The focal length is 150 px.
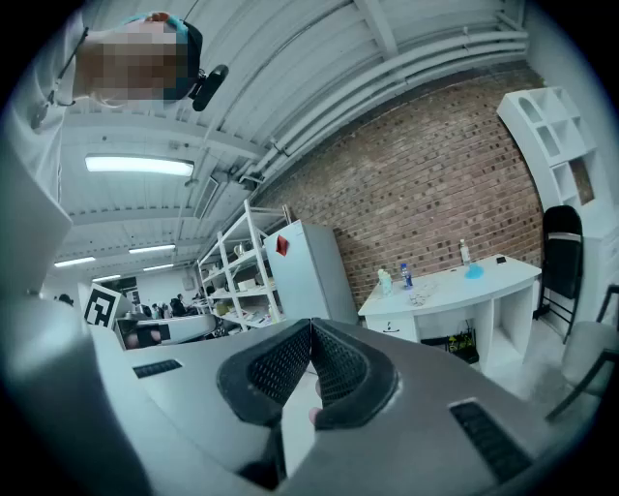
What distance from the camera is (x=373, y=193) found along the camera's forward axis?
1.333 m

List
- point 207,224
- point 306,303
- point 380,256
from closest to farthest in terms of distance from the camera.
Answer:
point 306,303
point 380,256
point 207,224

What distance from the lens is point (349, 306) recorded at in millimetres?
1422

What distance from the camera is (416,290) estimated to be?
0.929 metres

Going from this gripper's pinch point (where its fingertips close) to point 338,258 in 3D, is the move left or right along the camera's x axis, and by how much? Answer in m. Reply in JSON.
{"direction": "right", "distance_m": 0.295}

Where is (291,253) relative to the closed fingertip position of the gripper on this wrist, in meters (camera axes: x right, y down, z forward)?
(-0.148, -0.007, 1.111)

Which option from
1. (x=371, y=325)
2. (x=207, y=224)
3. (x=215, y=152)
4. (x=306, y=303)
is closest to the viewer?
(x=371, y=325)

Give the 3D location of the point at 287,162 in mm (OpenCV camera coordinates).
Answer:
(-316, -1212, 1896)

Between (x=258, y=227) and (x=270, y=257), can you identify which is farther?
(x=258, y=227)

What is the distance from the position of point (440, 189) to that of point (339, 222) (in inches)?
40.66

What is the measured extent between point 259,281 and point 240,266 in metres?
0.397

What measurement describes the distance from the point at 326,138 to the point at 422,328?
2268mm

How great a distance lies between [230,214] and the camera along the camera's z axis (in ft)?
8.954

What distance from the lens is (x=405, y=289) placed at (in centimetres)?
102.9

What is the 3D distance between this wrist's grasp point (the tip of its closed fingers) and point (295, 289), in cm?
118.0

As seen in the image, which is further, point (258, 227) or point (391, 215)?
point (258, 227)

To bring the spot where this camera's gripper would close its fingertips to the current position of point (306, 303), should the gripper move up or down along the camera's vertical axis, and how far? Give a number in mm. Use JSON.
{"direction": "down", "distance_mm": 419}

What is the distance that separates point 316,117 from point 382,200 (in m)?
1.128

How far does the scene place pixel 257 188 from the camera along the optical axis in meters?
2.100

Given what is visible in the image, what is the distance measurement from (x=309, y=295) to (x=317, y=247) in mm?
410

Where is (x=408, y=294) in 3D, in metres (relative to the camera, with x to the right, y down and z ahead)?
(0.716, 0.335, 0.923)

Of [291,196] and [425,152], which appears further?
[291,196]

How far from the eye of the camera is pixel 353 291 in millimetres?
1572

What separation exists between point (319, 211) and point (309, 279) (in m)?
0.902

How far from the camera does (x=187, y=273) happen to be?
457.9 cm

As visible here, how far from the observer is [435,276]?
39.58 inches

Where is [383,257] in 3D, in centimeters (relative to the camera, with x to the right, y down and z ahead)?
(72.0, 9.2, 135.0)
